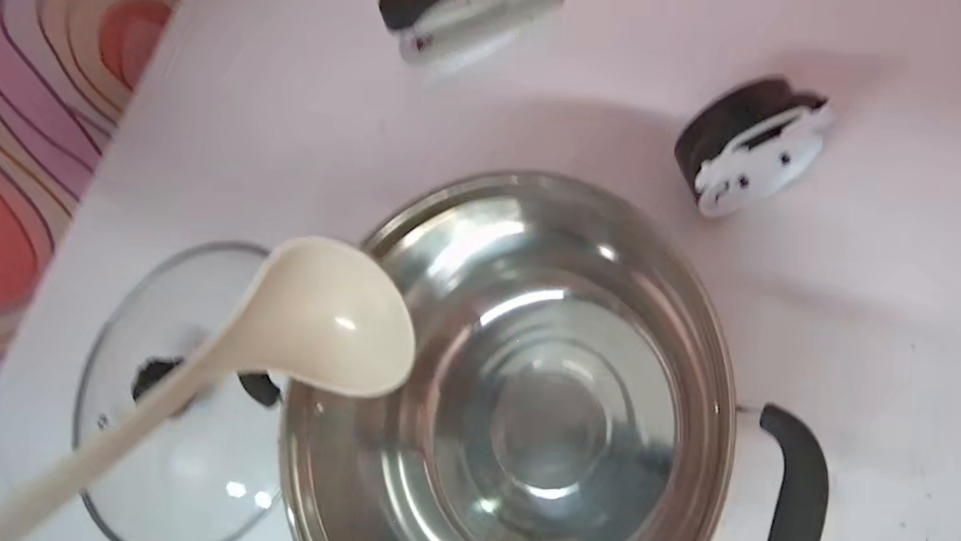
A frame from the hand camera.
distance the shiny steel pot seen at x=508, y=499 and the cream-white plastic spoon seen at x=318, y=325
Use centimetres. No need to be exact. 20 centimeters.
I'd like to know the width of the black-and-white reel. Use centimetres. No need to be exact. 9 centimeters.
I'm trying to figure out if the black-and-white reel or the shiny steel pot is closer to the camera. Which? The black-and-white reel.
